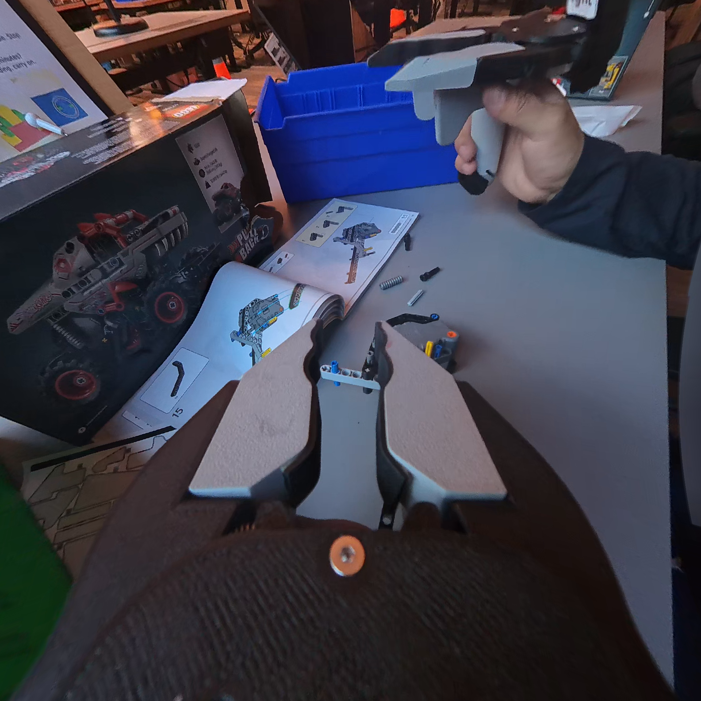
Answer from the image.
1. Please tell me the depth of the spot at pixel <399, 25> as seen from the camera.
roughly 147.3 inches
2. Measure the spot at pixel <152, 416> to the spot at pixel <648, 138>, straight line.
roughly 30.1 inches
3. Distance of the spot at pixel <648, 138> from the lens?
roughly 18.1 inches
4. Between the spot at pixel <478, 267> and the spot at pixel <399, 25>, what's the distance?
roughly 209.7 inches
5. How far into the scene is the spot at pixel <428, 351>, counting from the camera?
roughly 8.3 inches
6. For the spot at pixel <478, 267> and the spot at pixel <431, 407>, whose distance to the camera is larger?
the spot at pixel <478, 267>
